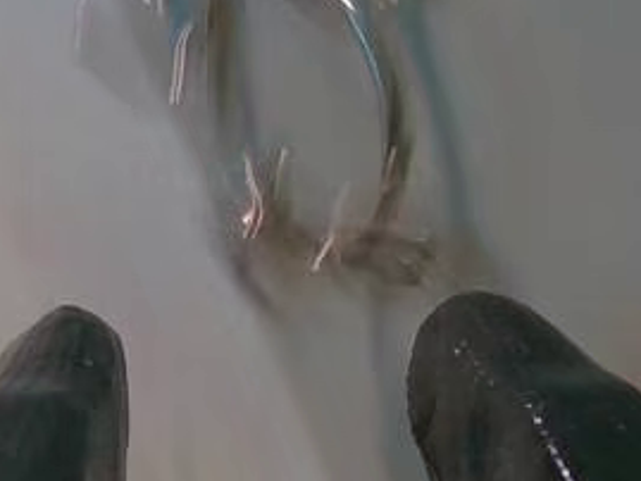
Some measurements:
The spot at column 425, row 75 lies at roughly 0.147 m from the camera.
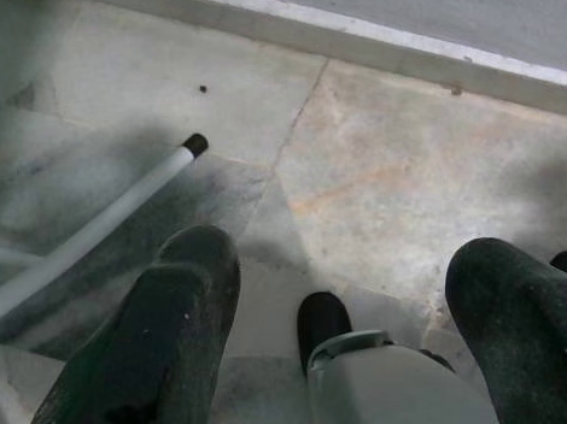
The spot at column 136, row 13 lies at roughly 0.701 m from the camera.
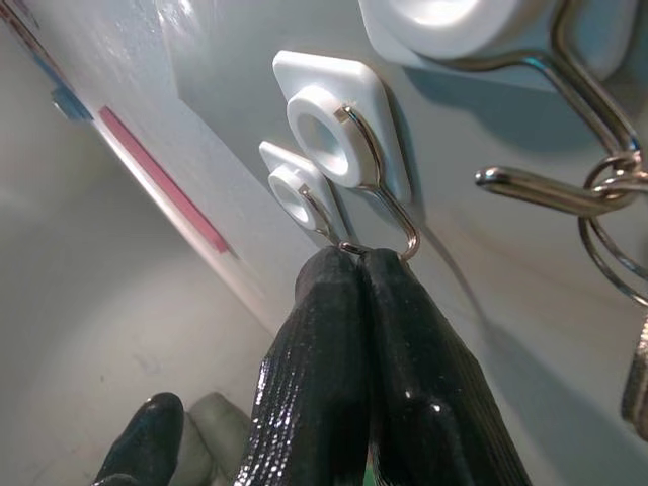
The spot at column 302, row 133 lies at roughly 0.122 m from the camera.
